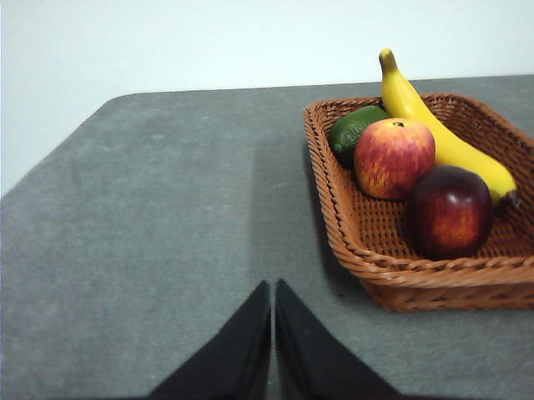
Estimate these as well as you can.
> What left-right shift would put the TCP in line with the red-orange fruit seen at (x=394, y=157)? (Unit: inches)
4.0 to the right
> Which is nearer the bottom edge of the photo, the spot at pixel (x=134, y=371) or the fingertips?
The spot at pixel (x=134, y=371).
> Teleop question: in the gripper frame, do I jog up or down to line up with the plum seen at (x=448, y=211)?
down
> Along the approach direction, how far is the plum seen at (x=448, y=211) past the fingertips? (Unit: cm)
13.7
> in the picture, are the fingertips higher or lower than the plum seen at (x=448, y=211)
Lower.
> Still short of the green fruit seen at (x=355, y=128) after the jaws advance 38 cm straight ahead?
No.
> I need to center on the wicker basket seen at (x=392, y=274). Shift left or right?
right
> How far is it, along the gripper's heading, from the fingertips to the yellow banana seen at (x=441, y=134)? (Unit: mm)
265
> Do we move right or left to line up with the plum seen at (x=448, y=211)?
right
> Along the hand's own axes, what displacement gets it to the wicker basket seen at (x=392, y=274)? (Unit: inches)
2.6 to the right, 1.6 down, 3.1 forward
